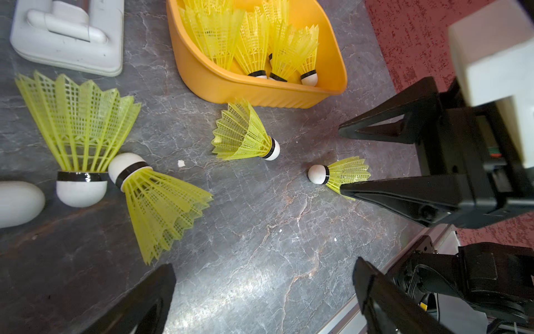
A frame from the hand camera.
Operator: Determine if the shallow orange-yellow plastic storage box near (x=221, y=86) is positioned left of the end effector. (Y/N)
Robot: Y
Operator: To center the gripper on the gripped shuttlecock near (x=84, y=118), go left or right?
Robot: left
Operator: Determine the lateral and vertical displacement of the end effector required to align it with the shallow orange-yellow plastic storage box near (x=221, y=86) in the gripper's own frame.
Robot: 42 mm left, 70 mm up
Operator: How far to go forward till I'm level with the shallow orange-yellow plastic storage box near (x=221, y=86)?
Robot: 136 mm
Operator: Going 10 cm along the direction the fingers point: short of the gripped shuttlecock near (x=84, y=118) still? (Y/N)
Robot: N
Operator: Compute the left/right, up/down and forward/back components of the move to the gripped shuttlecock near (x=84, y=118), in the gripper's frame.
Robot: 116 mm left, 59 mm up, 58 mm forward
